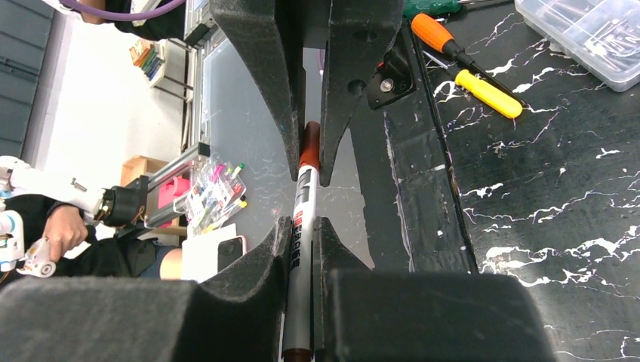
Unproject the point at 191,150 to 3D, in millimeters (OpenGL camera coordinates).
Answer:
(-299, 79, -756)

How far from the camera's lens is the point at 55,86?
1850mm

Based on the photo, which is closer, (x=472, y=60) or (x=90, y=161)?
(x=472, y=60)

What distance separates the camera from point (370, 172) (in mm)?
448

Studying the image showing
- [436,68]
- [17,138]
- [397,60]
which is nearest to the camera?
[436,68]

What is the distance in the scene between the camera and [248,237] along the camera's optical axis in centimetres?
59.4

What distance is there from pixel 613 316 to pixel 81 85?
98.30 inches

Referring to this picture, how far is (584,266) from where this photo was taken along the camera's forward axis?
11.06 inches

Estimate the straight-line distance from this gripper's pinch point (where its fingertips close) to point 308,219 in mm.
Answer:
11

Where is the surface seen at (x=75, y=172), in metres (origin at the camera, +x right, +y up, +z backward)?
(-1.374, 0.068, -1.817)

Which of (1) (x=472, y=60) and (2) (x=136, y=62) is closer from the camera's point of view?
(1) (x=472, y=60)

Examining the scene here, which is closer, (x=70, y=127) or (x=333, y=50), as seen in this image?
(x=333, y=50)

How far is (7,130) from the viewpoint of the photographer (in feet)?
5.393

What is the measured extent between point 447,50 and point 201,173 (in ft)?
1.713

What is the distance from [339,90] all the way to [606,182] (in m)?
0.285

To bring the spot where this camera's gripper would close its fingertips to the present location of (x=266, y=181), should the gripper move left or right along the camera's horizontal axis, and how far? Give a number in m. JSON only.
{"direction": "left", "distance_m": 0.089}

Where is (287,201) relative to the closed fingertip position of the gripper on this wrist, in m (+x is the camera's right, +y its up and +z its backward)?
(-0.046, -0.011, -0.396)

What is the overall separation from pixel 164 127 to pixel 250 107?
6.327 feet

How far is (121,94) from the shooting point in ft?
6.998

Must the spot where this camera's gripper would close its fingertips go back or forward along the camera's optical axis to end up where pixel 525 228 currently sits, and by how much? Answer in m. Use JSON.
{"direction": "forward", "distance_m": 0.167}

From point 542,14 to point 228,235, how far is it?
56.3 cm

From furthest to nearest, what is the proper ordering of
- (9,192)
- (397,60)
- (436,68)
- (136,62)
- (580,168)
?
(136,62) → (9,192) → (397,60) → (436,68) → (580,168)

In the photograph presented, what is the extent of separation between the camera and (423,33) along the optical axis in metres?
0.411

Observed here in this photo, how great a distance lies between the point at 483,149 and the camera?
14.02 inches

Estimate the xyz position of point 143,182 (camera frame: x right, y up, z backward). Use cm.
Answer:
(-48.2, 0.4, -88.3)

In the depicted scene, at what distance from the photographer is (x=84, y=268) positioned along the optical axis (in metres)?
0.836

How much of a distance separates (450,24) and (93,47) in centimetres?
241.4
